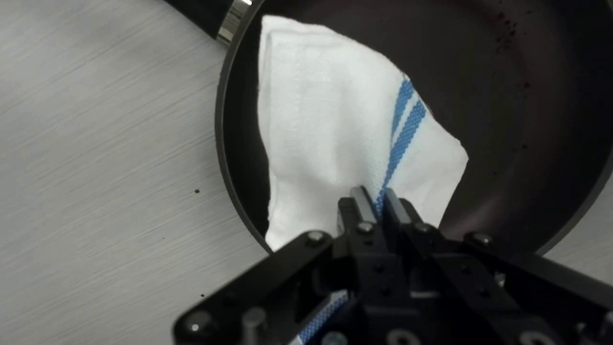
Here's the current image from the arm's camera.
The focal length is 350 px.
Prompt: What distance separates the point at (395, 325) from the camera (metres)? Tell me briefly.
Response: Its depth is about 0.076 m.

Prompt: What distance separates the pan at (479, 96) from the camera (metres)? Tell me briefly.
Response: Its depth is about 0.303 m.

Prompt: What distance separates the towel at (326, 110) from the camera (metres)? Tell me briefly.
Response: Its depth is about 0.161 m.

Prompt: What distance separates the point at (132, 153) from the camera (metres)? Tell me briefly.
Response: Its depth is about 0.321 m.

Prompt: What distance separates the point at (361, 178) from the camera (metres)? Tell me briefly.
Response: Its depth is about 0.162 m.

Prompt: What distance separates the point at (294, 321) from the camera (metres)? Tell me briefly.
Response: Its depth is about 0.111 m.

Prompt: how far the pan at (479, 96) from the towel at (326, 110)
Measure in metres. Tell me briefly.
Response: roughly 0.203 m

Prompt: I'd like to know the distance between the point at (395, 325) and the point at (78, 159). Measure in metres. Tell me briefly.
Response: About 0.338 m apart.

